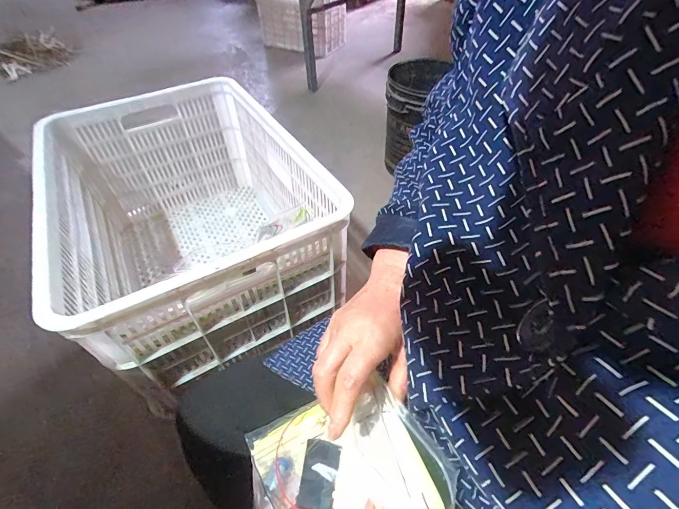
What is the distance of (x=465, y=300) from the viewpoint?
17.5 cm

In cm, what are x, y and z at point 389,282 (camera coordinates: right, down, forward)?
(4.6, 2.6, 31.8)

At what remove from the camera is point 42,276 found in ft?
1.433

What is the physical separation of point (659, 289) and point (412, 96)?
138.1cm

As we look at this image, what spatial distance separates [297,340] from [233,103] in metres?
0.653

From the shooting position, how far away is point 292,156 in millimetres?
636

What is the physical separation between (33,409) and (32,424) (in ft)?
0.123

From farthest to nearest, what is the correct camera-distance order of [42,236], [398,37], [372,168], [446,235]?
[398,37], [372,168], [42,236], [446,235]

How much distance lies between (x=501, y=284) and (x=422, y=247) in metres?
0.046

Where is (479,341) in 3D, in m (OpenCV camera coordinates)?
(0.066, 0.041, 0.162)

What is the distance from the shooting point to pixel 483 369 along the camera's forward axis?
0.152 m

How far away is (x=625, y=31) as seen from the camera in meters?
0.124

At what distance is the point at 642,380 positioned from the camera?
120 millimetres

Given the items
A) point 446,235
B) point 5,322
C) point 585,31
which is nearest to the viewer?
point 585,31

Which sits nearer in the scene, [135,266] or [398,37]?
[135,266]

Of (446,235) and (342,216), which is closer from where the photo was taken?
(446,235)

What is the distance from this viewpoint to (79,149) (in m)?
0.779

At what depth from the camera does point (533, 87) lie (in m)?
0.160

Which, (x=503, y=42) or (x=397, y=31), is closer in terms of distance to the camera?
(x=503, y=42)

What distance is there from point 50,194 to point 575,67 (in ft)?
2.494

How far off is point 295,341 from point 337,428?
22.4 cm

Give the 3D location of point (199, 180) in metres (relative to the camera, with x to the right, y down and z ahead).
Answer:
(-0.391, -0.205, 0.965)

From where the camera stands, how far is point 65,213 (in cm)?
61.7
